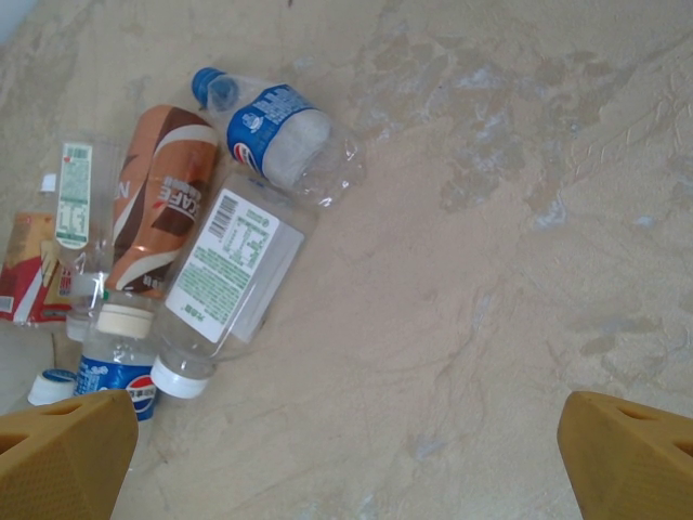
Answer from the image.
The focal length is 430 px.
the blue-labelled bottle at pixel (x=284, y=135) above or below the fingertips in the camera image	above
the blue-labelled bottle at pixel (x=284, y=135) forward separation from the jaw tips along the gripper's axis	0.21 m
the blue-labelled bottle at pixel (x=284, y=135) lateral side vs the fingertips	left
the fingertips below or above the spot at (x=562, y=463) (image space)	above
